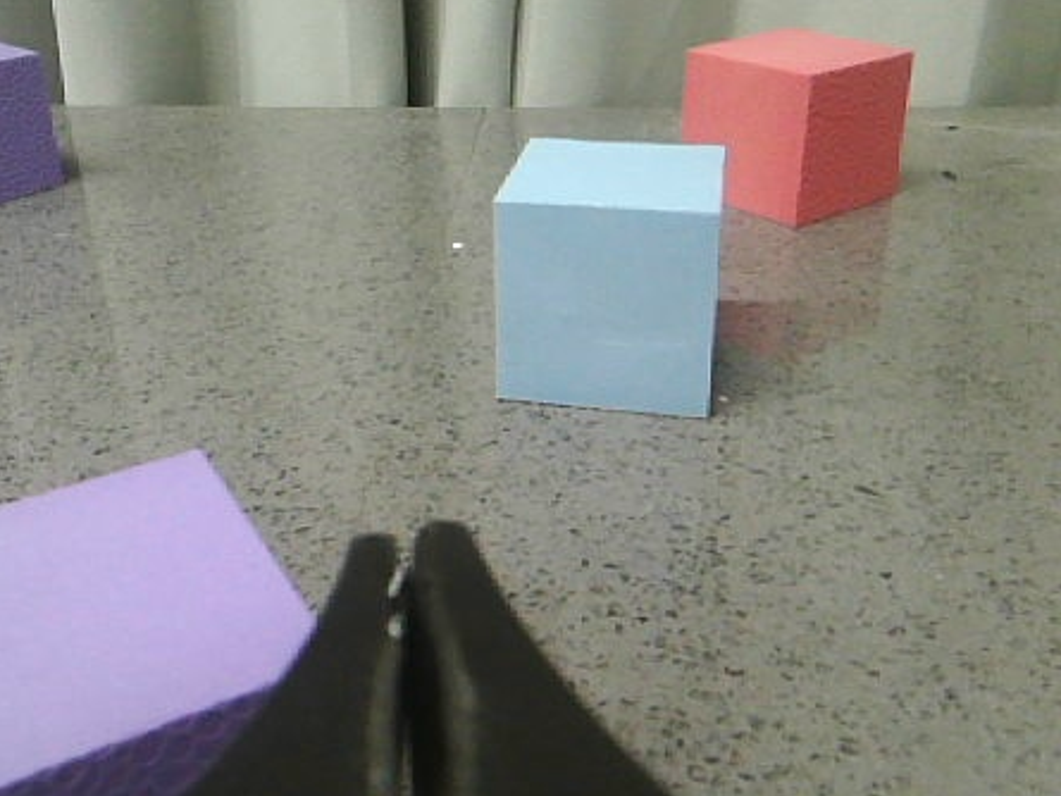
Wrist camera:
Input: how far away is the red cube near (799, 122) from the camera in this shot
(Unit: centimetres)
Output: approx. 43.6 centimetres
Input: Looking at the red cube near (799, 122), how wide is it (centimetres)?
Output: approx. 8.5 centimetres
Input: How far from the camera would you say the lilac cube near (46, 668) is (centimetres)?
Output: approx. 15.5 centimetres
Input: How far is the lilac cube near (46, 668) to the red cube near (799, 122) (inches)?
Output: approx. 14.1 inches
